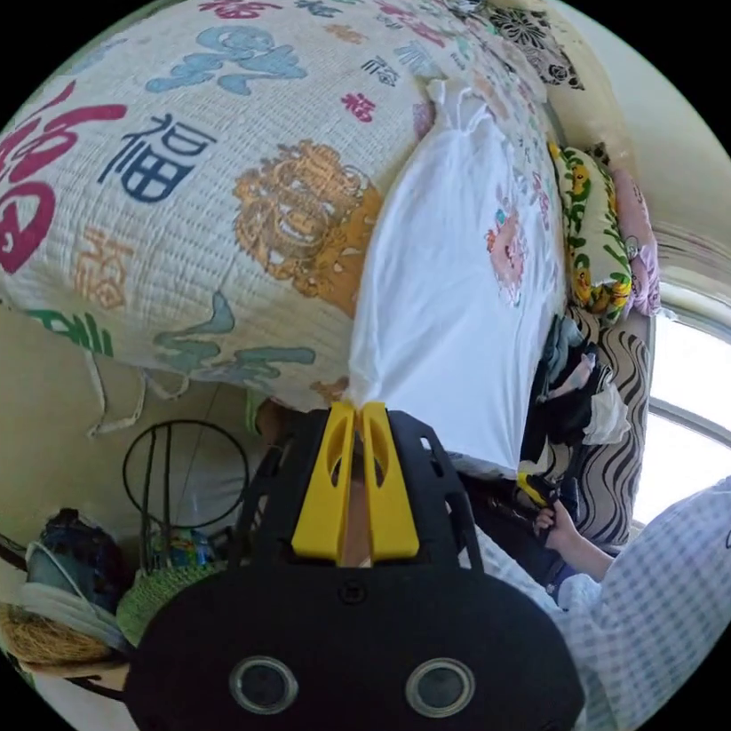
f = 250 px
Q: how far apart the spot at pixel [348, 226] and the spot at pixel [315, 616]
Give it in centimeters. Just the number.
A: 23.4
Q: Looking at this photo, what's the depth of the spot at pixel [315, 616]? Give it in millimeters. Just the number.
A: 34
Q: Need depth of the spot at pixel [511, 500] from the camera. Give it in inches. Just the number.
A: 25.7
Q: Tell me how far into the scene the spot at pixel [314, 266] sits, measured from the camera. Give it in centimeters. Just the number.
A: 17.9
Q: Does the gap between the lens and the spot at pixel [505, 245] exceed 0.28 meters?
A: Yep
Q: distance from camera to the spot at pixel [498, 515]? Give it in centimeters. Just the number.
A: 57.9
